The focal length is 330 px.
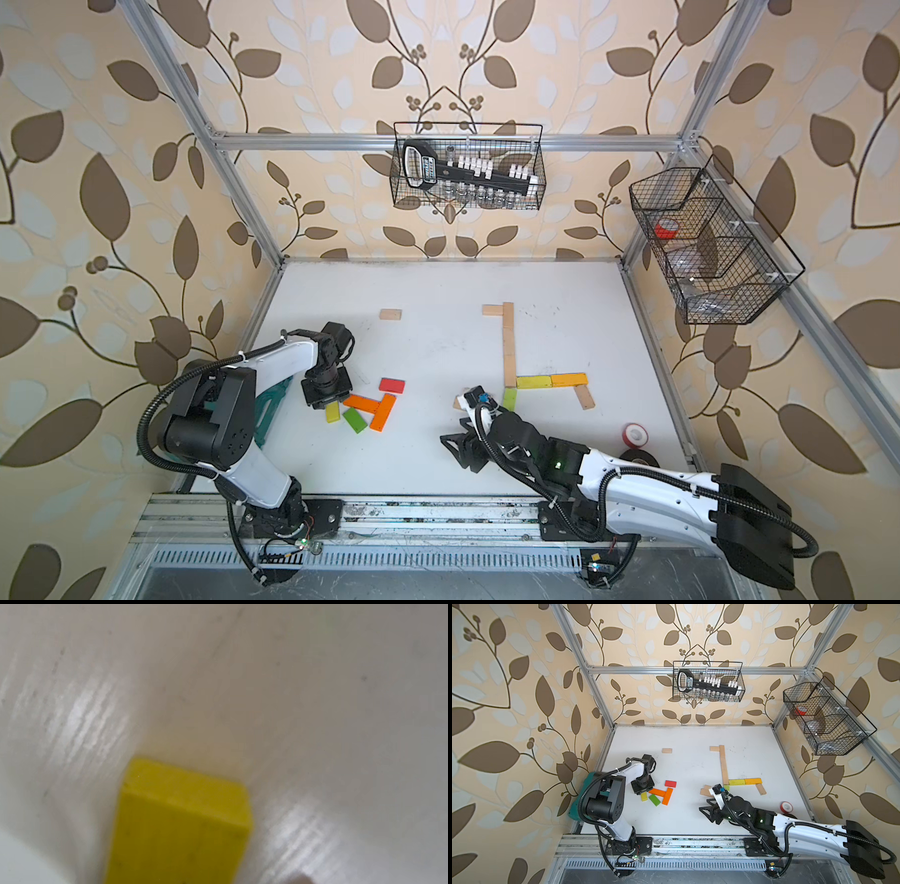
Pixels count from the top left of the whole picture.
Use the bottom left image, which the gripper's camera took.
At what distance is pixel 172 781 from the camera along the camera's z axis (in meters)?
0.074

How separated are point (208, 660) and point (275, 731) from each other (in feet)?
0.069

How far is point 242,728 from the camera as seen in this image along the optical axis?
0.251ft

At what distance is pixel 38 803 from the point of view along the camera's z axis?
8.3cm

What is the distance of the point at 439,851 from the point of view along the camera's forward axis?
0.092 metres

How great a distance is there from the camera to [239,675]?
7.1 cm

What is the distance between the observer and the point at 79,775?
80 millimetres

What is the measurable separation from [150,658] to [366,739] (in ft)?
0.158

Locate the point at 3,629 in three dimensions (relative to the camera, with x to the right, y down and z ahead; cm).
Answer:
(-4.8, -2.4, 6.3)

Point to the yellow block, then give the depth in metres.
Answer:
(169, 863), 0.074 metres

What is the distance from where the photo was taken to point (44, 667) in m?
0.067

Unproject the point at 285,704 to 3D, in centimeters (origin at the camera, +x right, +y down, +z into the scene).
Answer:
(1.2, -0.8, 7.4)

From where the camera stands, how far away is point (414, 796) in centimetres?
8.5

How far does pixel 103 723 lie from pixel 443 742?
7.2cm
